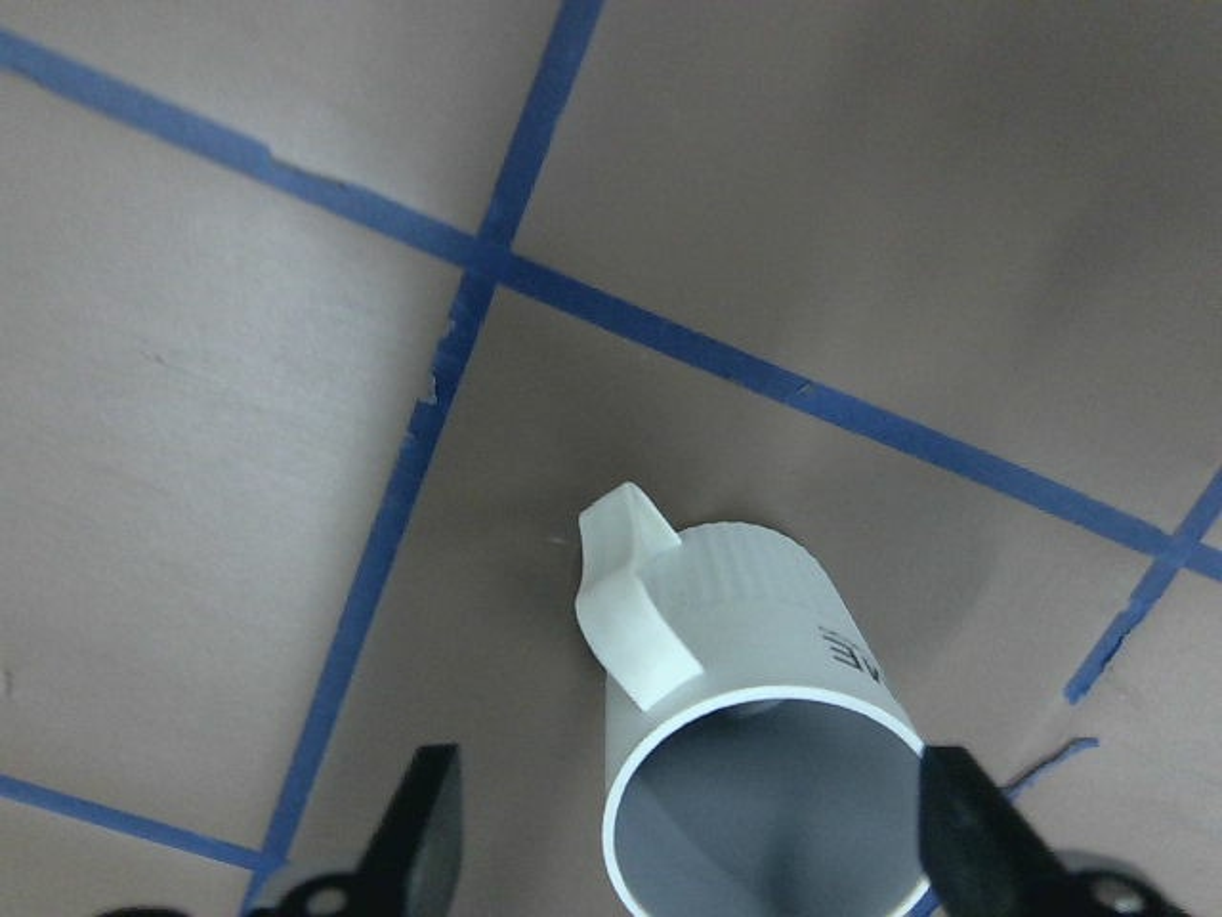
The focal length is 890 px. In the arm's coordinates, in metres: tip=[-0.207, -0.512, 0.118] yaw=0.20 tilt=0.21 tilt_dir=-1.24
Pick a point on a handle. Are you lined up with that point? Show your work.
Handle: at (642, 654)
Going straight down, the gripper lands at: (665, 651)
Gap right in the image ≈ -0.005 m
Gap up in the image ≈ -0.001 m
Image right, in the arm's axes = (cos(yaw), sin(yaw)) = (cos(0.20), sin(0.20)) = (0.980, 0.199)
Image up, in the arm's axes = (-sin(yaw), cos(yaw)) = (-0.199, 0.980)
Move = gap right × image right + gap up × image up = -0.005 × (0.980, 0.199) + (-0.001) × (-0.199, 0.980) = (-0.005, -0.002) m
Target = tip + move = (-0.207, -0.512) + (-0.005, -0.002) = (-0.212, -0.514) m
Length of the move = √((-0.005)² + (-0.002)²) = 0.005 m
Lined up (within 0.02 m)? 0.005 < 0.02, so yes
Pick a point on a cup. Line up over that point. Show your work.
Cup: at (766, 749)
Going straight down, the gripper lands at: (665, 651)
Gap right in the image ≈ 0.037 m
Gap up in the image ≈ -0.077 m
Image right, in the arm's axes = (cos(yaw), sin(yaw)) = (cos(0.20), sin(0.20)) = (0.980, 0.199)
Image up, in the arm's axes = (-sin(yaw), cos(yaw)) = (-0.199, 0.980)
Move = gap right × image right + gap up × image up = 0.037 × (0.980, 0.199) + (-0.077) × (-0.199, 0.980) = (0.052, -0.068) m
Target = tip + move = (-0.207, -0.512) + (0.052, -0.068) = (-0.155, -0.580) m
Length of the move = √(0.052² + (-0.068)²) = 0.086 m
Lined up already (within 0.02 m)? 0.086 ≥ 0.02, so no
